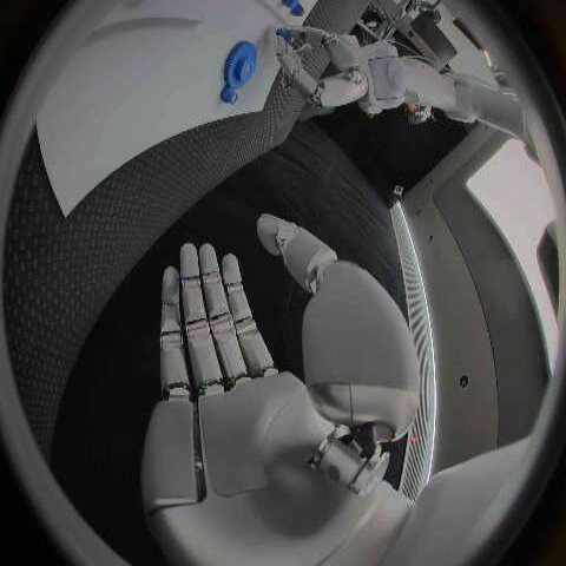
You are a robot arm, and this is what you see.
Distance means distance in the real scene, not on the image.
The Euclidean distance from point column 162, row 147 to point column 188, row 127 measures 4cm.
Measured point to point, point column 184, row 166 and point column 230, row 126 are 12cm apart.
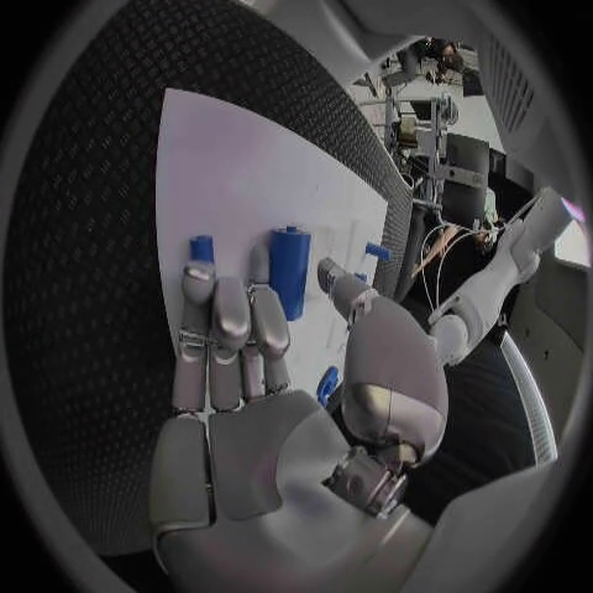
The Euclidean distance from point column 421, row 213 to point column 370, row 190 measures 133cm.
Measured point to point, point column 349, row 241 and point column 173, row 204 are 21cm apart.
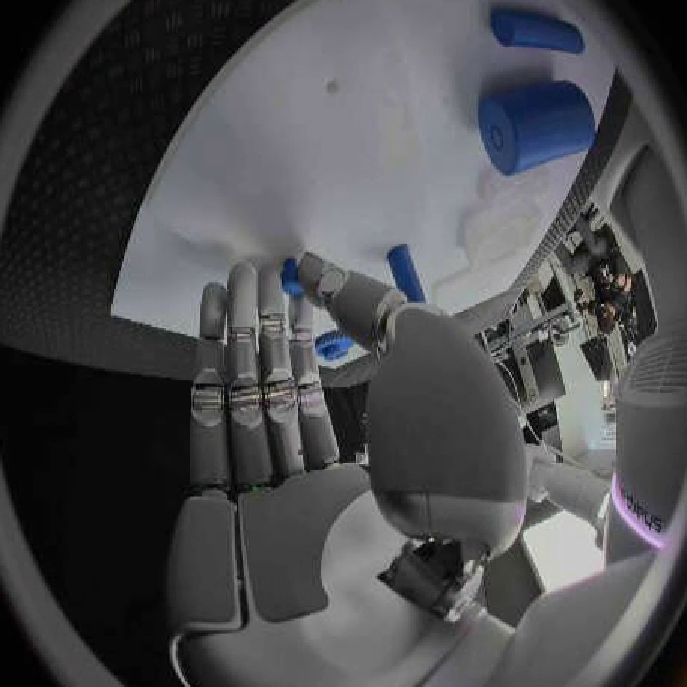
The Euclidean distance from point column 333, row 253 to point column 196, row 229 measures 8cm.
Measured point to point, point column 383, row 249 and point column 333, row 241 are 4cm apart.
